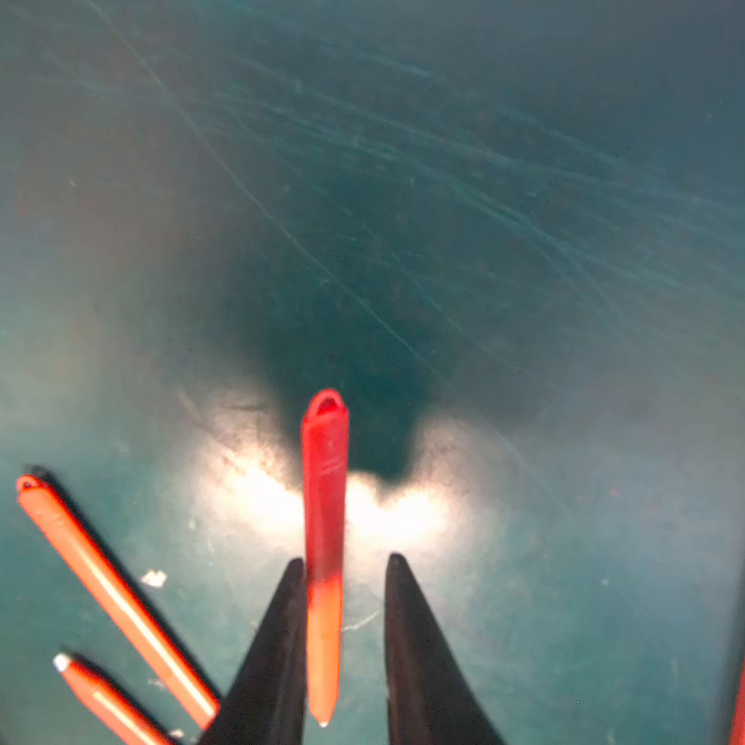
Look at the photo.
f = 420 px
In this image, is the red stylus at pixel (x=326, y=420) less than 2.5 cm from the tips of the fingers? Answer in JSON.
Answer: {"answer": false}
